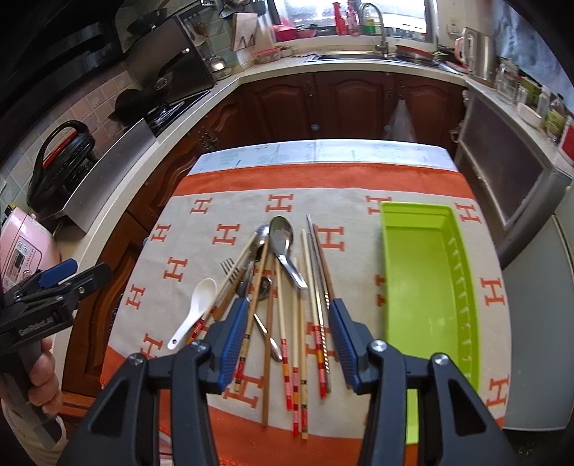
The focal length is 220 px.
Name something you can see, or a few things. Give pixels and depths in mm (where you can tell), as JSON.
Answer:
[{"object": "green tray", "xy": [420, 280], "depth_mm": 256}, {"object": "white ceramic spoon", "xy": [196, 305], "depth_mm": 302}, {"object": "orange-bordered cloth", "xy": [230, 204], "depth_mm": 412}, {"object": "utensils", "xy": [281, 304], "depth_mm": 279}, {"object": "sink", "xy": [359, 56]}, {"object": "fork", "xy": [228, 267], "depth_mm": 321}]

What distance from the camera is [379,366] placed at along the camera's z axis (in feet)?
0.220

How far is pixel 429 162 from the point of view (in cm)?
38.2

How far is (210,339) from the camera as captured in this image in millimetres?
83

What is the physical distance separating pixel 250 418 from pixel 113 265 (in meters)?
0.454

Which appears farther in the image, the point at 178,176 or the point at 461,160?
the point at 461,160

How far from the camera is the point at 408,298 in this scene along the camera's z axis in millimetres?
247

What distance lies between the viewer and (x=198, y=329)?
0.277 m

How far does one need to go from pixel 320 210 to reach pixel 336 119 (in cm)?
80.9

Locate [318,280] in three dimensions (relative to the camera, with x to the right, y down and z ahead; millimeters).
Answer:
(41, 45, 291)

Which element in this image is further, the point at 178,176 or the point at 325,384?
the point at 178,176

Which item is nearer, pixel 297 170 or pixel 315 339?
pixel 315 339

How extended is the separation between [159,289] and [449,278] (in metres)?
0.464

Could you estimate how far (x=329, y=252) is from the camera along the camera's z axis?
31.1cm

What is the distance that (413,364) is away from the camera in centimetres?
6.7

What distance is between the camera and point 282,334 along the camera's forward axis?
10.10 inches

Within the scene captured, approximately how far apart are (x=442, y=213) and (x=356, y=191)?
0.504ft

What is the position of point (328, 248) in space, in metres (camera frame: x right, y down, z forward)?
(0.059, 0.002, 0.315)
